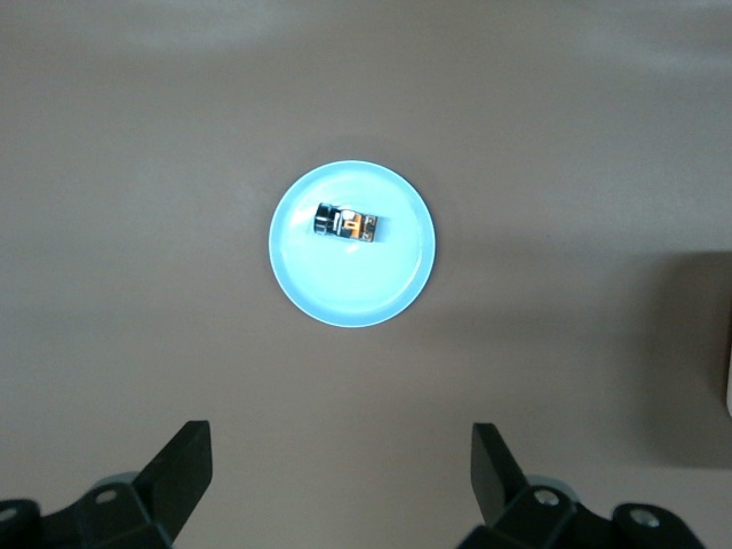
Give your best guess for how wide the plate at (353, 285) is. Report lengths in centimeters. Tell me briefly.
18.8 centimetres wide.
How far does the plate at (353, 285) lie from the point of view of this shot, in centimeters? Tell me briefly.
About 51.4 centimetres from the camera.
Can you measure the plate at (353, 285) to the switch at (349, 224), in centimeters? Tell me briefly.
Estimated: 7.6 centimetres.
